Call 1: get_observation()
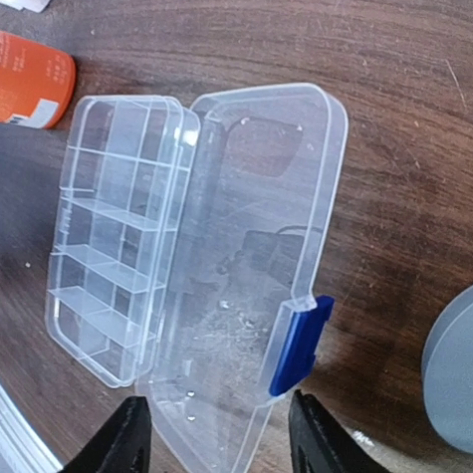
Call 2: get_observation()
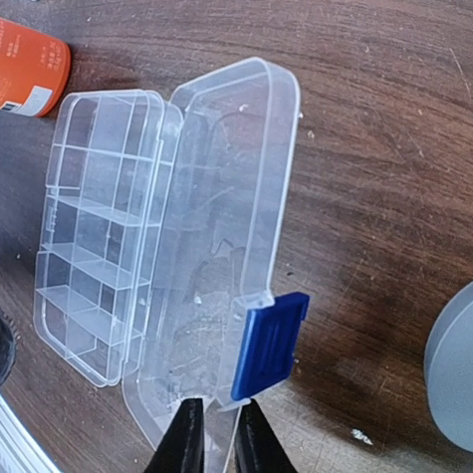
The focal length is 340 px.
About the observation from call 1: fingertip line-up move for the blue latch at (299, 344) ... right: 0.7 in; up: 1.3 in
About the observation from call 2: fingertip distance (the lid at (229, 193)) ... 2.7 in
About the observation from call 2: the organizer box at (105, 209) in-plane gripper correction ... left: 1.9 in; up: 1.6 in
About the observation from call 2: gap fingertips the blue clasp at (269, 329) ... 1.6 in
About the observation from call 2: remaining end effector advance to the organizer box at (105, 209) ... 2.6 in
